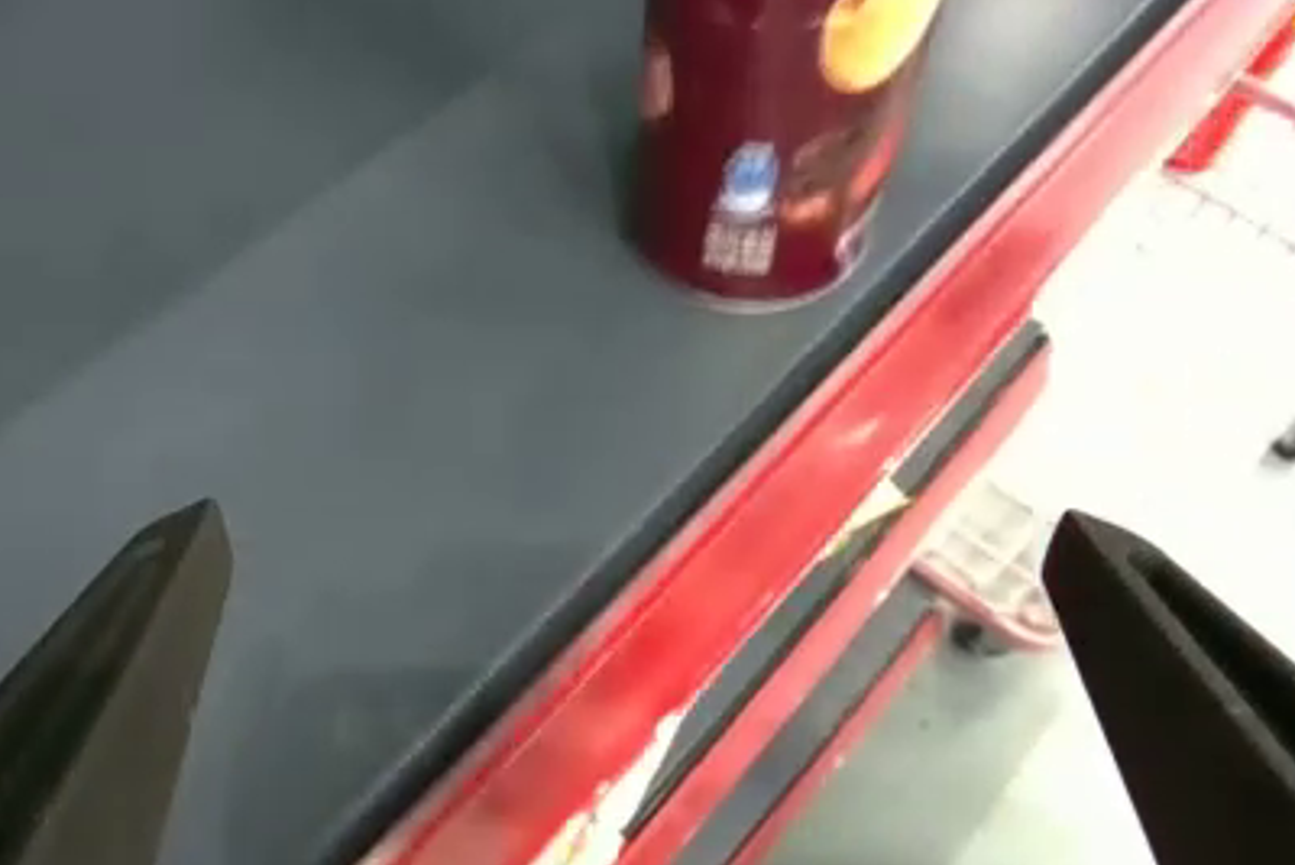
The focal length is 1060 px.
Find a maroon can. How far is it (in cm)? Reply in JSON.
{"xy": [778, 66], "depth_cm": 21.8}
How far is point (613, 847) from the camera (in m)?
0.617
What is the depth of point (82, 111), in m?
0.307
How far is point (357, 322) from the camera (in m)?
0.271
